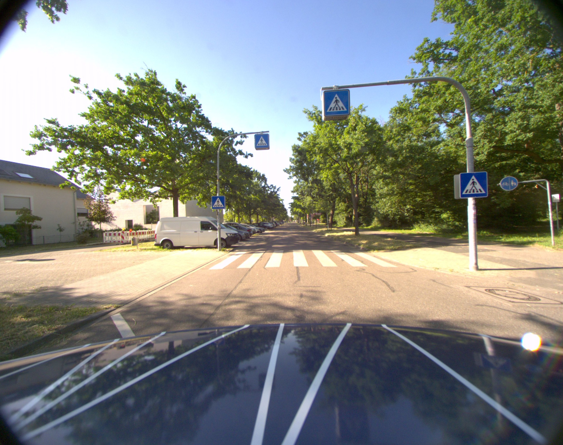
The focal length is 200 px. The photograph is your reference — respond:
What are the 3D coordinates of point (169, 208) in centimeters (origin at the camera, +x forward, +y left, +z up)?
(4310, 2473, 361)

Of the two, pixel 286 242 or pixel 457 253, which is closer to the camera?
pixel 457 253

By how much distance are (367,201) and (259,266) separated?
43.0 metres

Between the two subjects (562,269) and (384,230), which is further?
(384,230)

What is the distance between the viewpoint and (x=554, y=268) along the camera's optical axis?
6.15m

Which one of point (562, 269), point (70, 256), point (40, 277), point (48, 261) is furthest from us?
point (70, 256)

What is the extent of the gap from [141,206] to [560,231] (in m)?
58.4

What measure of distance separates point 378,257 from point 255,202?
32773mm

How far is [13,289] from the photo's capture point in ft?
18.6

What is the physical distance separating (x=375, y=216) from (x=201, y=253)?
25933 mm

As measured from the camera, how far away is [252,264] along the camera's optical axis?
7.98m

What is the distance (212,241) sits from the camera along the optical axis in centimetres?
1214

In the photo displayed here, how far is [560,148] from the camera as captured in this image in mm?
13402

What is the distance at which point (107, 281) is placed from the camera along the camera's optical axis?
6.31 meters

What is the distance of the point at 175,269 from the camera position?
7687mm

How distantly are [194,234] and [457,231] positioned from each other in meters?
20.0

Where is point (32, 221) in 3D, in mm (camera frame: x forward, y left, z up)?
(19810, 25069, 278)

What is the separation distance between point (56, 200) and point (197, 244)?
25.1 meters

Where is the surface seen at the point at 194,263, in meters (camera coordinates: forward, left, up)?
(8.60, 3.85, -1.70)

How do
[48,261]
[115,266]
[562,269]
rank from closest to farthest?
1. [562,269]
2. [115,266]
3. [48,261]

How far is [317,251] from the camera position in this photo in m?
11.2

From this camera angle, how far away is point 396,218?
25452 mm

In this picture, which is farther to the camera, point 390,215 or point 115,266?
point 390,215
